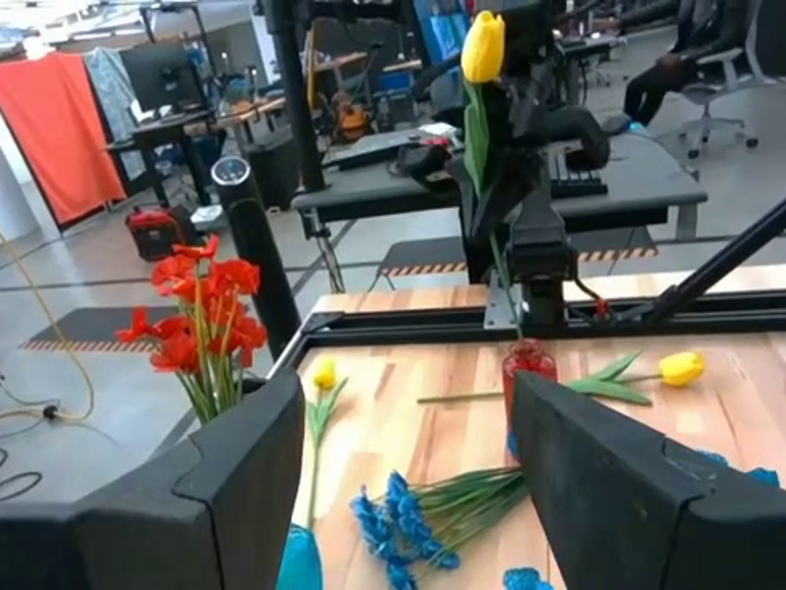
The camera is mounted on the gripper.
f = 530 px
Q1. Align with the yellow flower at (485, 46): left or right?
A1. right

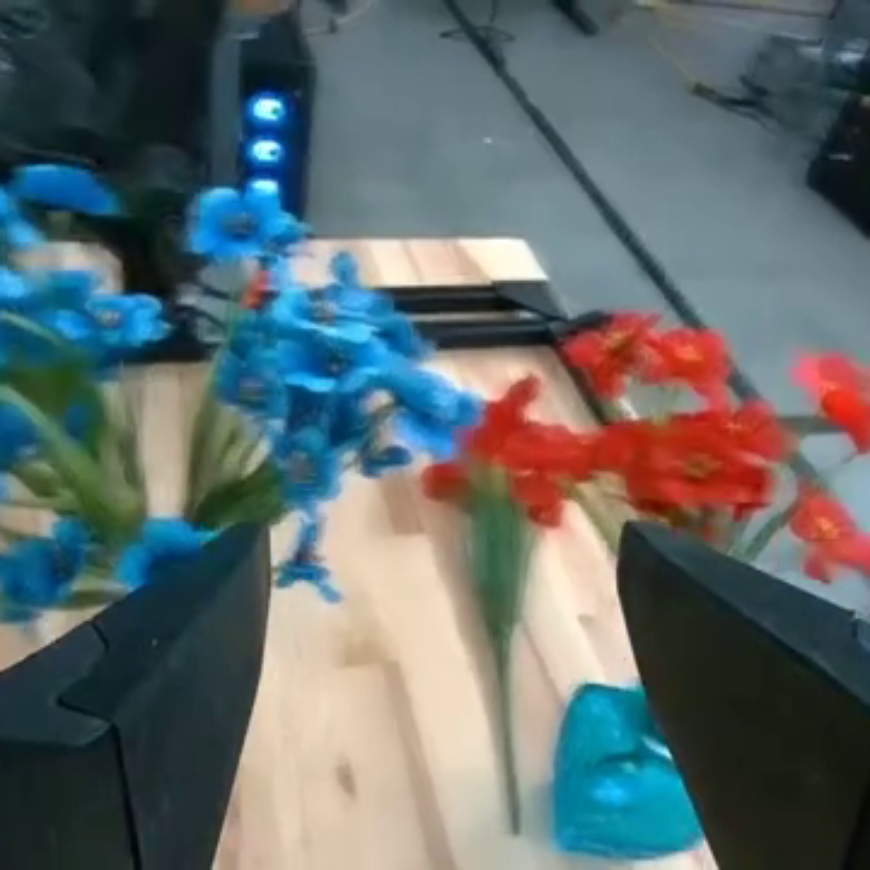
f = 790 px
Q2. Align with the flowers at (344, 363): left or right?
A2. left

